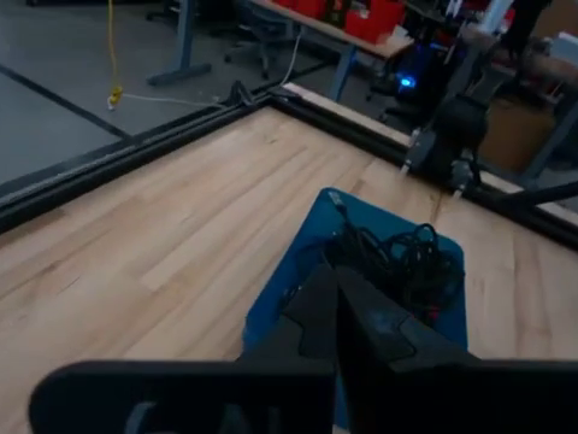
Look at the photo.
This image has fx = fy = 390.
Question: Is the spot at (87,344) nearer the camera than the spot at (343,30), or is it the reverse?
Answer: the spot at (87,344)

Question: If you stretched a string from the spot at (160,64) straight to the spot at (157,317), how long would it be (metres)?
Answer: approx. 3.359 metres

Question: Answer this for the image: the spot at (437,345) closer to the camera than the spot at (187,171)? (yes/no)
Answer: yes

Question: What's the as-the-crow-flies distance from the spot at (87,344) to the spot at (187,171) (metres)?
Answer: approx. 0.290 metres

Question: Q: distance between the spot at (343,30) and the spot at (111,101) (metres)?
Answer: approx. 1.487 metres

